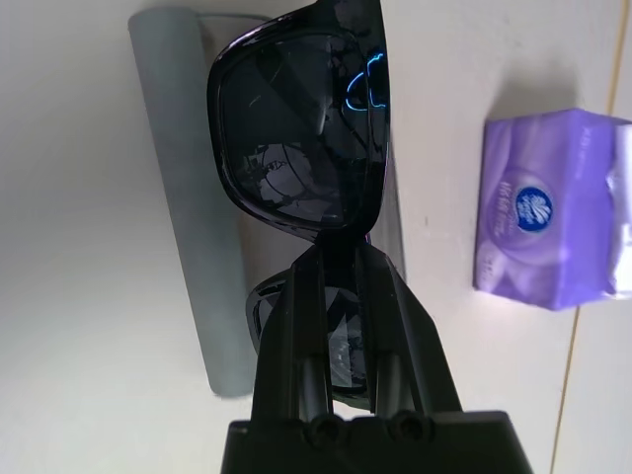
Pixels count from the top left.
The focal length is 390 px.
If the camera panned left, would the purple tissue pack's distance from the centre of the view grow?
yes
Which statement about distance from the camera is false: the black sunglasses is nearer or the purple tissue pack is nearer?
the purple tissue pack is nearer
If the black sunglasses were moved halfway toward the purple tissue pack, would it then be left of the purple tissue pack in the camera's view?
yes
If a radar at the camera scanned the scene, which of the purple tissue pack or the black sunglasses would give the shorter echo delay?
the black sunglasses
